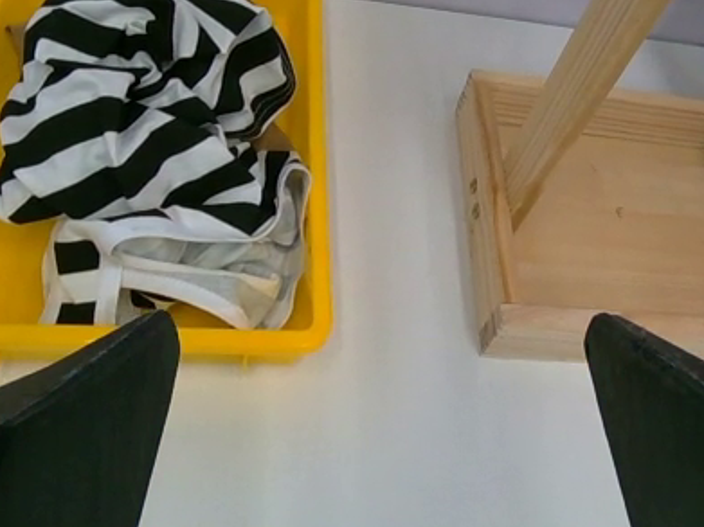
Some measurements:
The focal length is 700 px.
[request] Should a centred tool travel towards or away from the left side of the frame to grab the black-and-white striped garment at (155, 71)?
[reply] towards
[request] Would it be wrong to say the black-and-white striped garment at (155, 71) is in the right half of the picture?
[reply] yes
